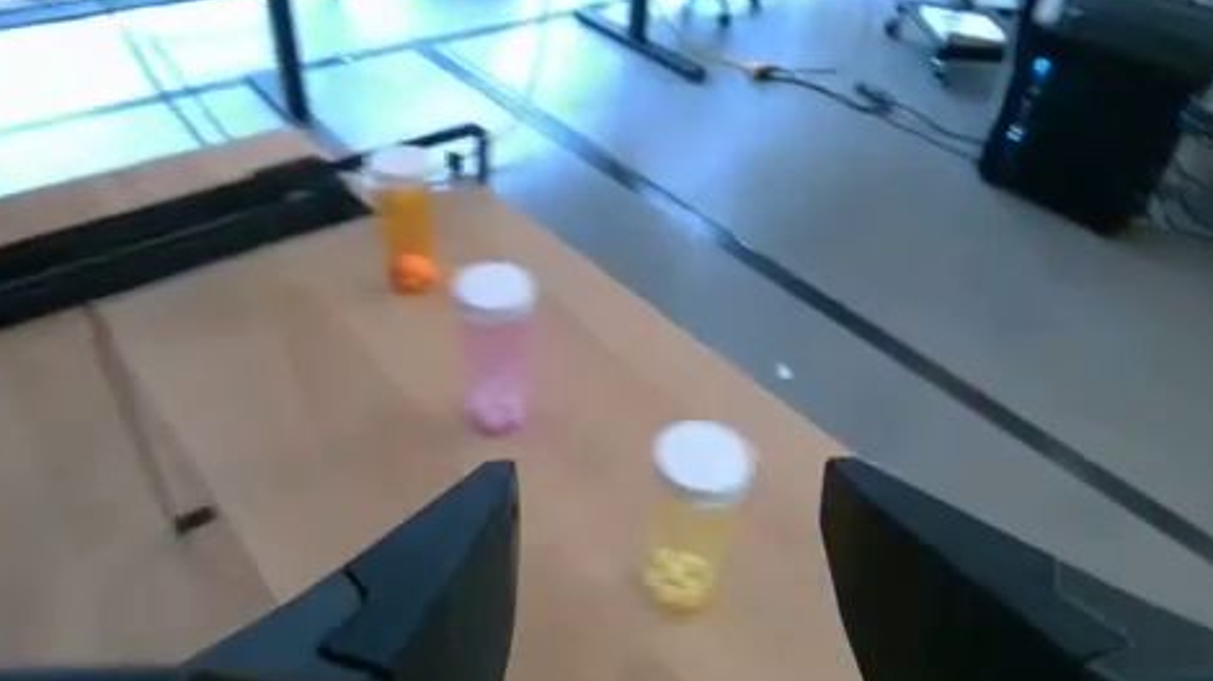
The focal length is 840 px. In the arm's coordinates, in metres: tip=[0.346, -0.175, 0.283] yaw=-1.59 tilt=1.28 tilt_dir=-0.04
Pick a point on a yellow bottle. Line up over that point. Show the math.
Yellow bottle: pixel (705, 455)
Where the gripper would land: below the picture
Error right in the picture ≈ 0.021 m
Error up in the picture ≈ 0.087 m
Picture right, in the arm's axes = (cos(yaw), sin(yaw)) = (cos(-1.59), sin(-1.59)) = (-0.019, -1.000)
Picture up, in the arm's axes = (-sin(yaw), cos(yaw)) = (1.000, -0.019)
Move = error right * picture right + error up * picture up = 0.021 * (-0.019, -1.000) + 0.087 * (1.000, -0.019) = (0.087, -0.023) m
Target = tip + move = (0.346, -0.175) + (0.087, -0.023) = (0.433, -0.198) m
Length of the move = sqrt(0.087^2 + (-0.023)^2) = 0.090 m
Lined up before moving (within 0.02 m)? 0.090 >= 0.02, so no
